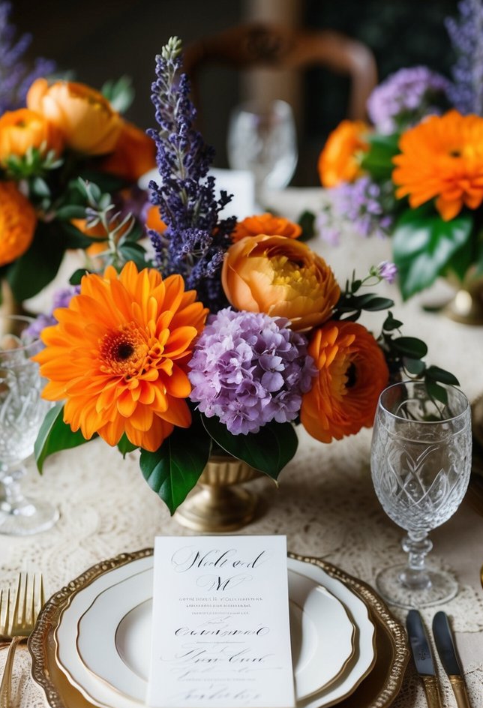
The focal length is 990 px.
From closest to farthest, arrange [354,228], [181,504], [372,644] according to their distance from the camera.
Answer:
[372,644]
[181,504]
[354,228]

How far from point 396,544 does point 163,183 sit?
0.43m

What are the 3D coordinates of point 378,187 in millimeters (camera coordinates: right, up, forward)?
(194, 236, 1410)

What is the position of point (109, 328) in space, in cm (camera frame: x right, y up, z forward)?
(-12, 2, 87)

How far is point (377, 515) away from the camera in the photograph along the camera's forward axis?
1.07 metres

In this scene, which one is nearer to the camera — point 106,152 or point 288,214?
point 106,152

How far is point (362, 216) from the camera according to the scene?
1410 millimetres

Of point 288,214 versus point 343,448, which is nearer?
point 343,448

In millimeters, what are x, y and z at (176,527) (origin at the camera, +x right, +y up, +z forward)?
(-68, -181, 1033)

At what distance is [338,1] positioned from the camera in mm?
3384

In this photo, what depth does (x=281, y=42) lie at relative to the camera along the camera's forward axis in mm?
2282

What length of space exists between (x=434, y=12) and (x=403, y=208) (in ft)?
7.31

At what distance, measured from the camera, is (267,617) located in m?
0.84

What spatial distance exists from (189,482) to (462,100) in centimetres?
87

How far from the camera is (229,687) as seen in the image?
2.54 feet

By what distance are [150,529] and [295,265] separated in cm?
33

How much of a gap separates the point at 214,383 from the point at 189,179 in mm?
195

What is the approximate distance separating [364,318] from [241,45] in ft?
3.47

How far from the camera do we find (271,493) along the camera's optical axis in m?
1.10

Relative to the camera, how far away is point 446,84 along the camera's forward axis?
5.06 feet

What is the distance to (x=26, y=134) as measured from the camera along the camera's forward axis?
1.16 meters

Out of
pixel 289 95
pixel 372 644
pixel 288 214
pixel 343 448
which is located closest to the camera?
pixel 372 644

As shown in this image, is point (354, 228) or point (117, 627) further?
point (354, 228)
